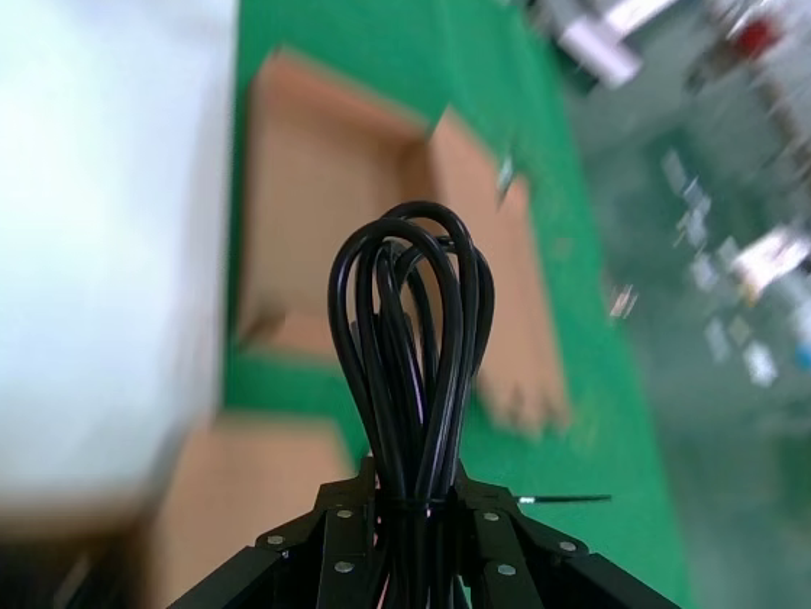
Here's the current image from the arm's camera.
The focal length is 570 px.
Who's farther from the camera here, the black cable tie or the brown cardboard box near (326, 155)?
the brown cardboard box
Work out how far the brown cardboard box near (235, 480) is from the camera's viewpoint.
approximately 12.4 inches
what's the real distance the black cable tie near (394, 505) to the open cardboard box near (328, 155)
approximately 17.1 inches
